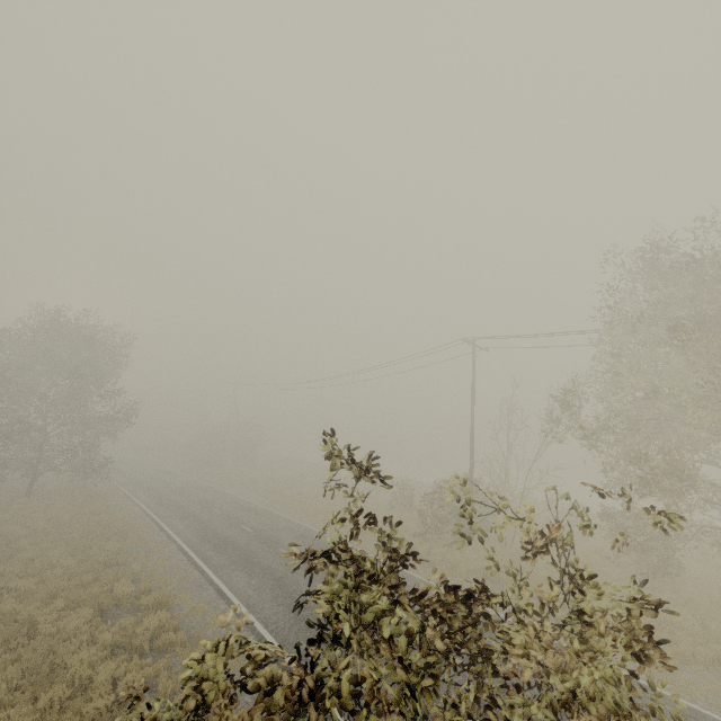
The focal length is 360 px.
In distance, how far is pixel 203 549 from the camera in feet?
58.0

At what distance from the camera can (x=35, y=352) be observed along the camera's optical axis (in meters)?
24.5

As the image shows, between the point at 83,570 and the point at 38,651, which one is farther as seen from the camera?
the point at 83,570

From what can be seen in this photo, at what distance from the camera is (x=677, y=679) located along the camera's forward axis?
388 inches

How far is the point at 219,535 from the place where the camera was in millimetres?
19672

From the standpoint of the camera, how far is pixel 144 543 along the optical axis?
18422 millimetres

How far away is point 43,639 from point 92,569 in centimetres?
537

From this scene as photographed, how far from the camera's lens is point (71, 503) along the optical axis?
2436 cm

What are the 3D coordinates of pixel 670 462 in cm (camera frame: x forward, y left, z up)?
(1288, -1109, -364)

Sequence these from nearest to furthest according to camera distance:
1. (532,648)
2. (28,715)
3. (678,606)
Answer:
(532,648) → (28,715) → (678,606)

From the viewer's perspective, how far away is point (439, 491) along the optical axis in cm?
2214

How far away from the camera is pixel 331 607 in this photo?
10.2 ft

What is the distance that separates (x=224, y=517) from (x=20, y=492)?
1673 cm

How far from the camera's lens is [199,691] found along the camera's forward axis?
10.6 feet

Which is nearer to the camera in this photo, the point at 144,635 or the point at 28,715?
the point at 28,715

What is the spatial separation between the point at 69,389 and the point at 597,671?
32918 millimetres

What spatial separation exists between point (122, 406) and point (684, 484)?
110 feet

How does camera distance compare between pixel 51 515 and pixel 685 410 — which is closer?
pixel 685 410

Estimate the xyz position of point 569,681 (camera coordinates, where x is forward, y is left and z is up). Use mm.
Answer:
(3117, -1807, -2771)

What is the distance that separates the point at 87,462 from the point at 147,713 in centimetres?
2917

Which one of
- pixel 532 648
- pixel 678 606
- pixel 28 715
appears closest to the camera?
pixel 532 648
